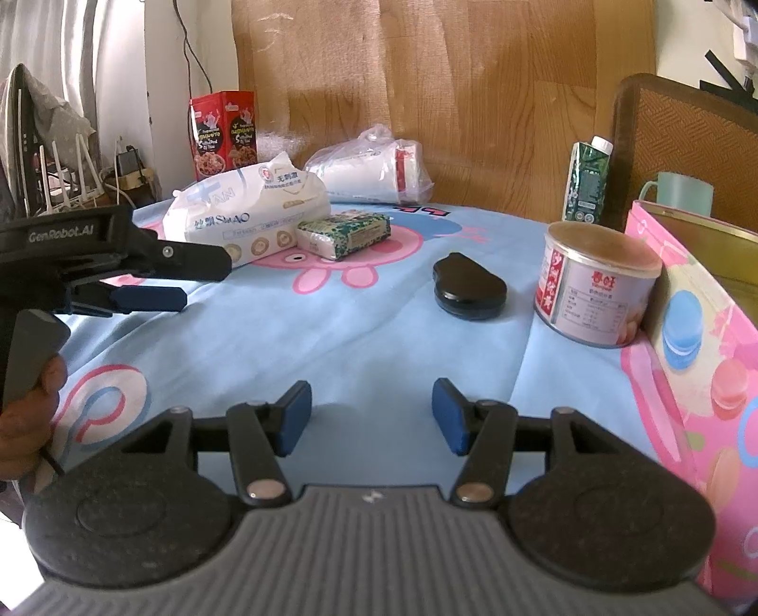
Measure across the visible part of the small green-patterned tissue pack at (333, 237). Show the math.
Real span ≈ 9.1 cm
Edge pixels: (297, 245), (390, 226)
Apparent span = sqrt((390 - 297)^2 + (245 - 226)^2) = 95 px
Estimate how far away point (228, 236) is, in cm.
27.7
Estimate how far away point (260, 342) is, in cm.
20.6
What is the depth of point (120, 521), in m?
0.04
